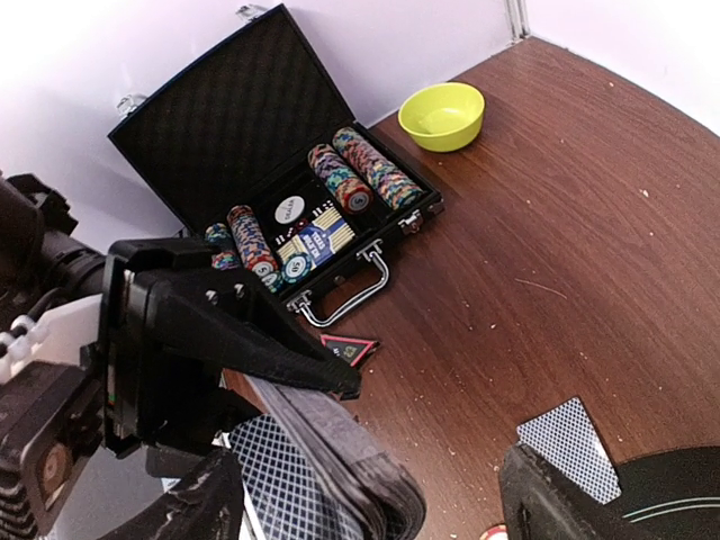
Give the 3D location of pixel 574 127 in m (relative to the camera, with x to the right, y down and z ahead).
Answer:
(0.272, -0.181, 0.424)

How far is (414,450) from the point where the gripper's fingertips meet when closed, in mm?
250

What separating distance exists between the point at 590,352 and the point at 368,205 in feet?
0.966

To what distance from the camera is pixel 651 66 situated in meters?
0.385

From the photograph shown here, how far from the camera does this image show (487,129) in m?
0.475

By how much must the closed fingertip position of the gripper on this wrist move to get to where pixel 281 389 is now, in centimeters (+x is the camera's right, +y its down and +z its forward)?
(-3.0, -1.3, 3.0)

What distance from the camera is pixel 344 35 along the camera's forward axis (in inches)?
19.87

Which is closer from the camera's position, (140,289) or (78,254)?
(140,289)

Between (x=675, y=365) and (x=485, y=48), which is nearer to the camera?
(x=675, y=365)

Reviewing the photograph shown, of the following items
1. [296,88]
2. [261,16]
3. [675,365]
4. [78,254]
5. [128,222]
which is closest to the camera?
[78,254]

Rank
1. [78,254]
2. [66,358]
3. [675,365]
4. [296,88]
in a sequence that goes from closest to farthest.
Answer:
[66,358]
[78,254]
[675,365]
[296,88]

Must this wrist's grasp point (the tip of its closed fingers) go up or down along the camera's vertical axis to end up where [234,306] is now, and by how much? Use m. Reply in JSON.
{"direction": "up", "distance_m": 0.039}

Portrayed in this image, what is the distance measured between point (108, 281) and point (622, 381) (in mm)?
365

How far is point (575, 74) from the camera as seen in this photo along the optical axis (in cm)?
47.1

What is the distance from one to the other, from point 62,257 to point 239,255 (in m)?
0.335

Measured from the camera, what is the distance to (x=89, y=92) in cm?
39.6

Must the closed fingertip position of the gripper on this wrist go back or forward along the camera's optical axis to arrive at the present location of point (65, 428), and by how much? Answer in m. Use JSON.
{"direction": "back", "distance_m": 0.018}

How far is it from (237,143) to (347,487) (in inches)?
20.03

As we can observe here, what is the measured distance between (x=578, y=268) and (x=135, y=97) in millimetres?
590

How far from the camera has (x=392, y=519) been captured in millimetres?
80

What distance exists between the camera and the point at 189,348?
121mm

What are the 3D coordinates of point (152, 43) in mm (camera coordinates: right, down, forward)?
(-286, -301, 398)

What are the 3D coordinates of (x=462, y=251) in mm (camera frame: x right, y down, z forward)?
(104, -16, 397)

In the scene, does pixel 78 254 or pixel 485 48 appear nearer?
pixel 78 254

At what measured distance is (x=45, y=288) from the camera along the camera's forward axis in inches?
5.40

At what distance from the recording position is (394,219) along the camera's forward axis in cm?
41.0

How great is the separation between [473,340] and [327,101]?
38.2 cm
